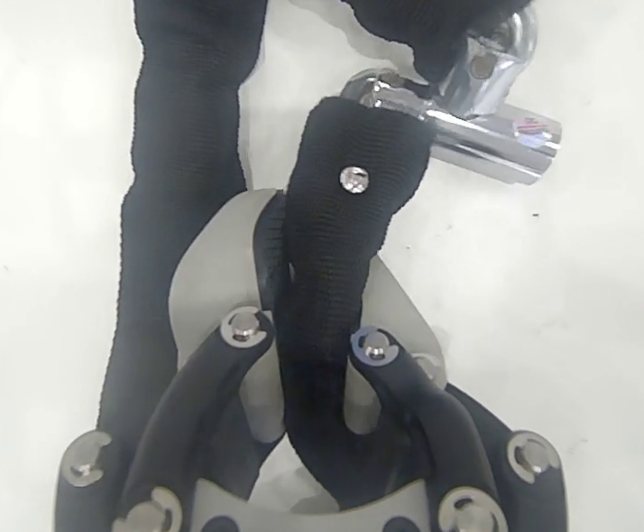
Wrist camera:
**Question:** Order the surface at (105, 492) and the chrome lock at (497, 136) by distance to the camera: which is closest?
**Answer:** surface at (105, 492)

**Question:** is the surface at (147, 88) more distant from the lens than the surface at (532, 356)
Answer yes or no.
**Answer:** no

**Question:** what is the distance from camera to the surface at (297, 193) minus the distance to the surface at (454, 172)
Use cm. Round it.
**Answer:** -3

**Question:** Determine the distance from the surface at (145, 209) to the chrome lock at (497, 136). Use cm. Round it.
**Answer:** 10

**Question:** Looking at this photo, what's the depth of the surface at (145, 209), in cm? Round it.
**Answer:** 12

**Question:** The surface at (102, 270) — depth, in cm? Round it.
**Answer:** 14

